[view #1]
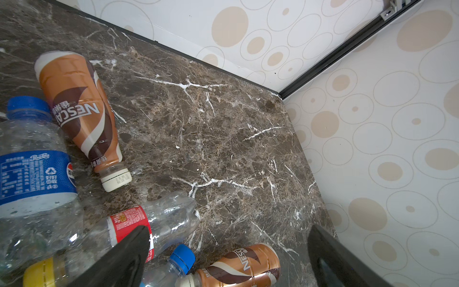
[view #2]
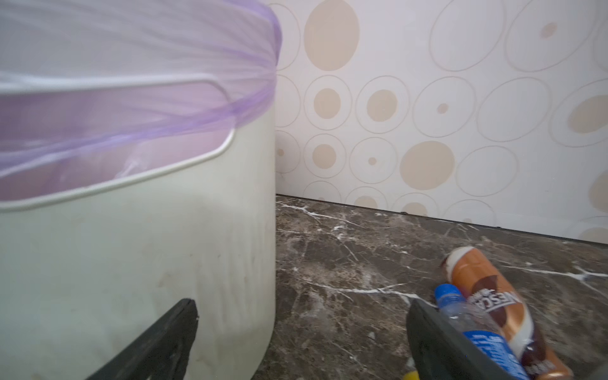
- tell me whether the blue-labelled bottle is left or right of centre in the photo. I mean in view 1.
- left
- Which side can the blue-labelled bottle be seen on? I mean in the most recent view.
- right
